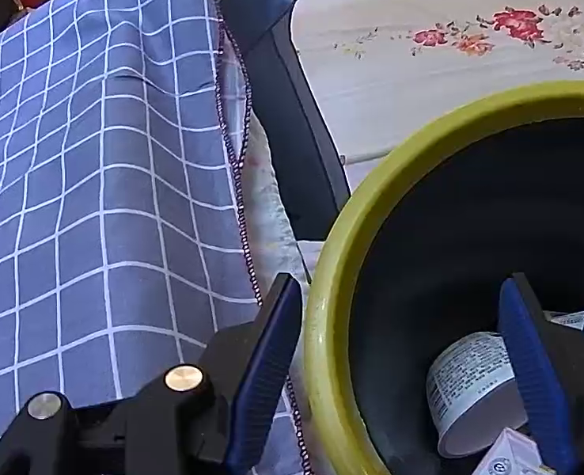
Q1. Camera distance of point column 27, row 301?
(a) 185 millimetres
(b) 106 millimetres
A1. (a)

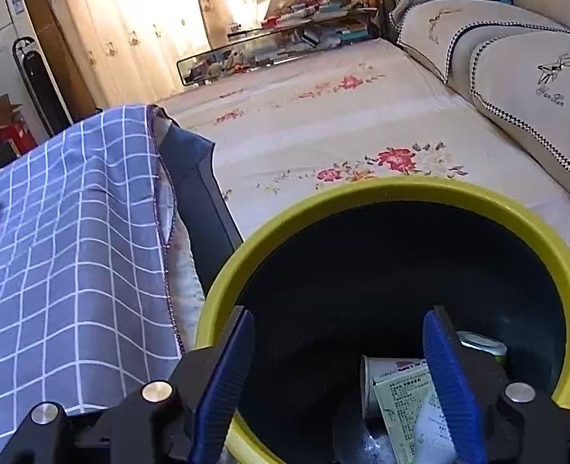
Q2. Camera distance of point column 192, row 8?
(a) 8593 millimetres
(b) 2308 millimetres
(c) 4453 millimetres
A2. (b)

